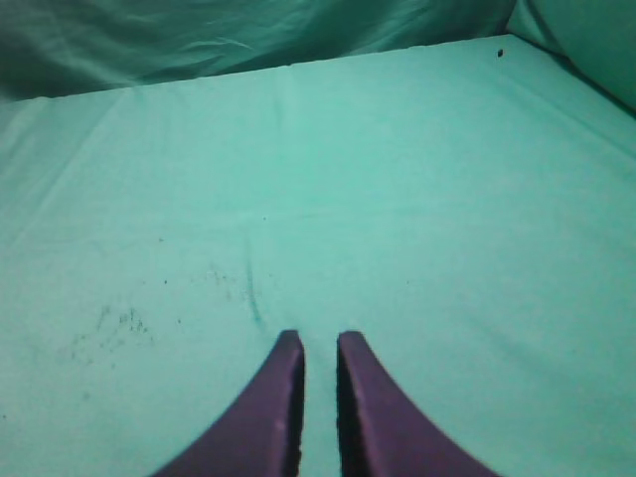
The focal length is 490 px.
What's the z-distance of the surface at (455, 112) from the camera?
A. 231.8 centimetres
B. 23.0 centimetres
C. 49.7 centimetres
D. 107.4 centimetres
C
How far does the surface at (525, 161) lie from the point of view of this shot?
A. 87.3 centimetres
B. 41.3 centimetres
B
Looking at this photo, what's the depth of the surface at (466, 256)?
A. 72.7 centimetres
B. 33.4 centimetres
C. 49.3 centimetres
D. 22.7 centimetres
B
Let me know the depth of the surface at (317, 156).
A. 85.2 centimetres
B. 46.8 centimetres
B
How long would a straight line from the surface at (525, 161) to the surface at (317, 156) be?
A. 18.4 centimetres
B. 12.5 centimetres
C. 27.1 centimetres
A
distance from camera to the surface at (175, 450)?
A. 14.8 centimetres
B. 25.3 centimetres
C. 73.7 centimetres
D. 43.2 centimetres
B
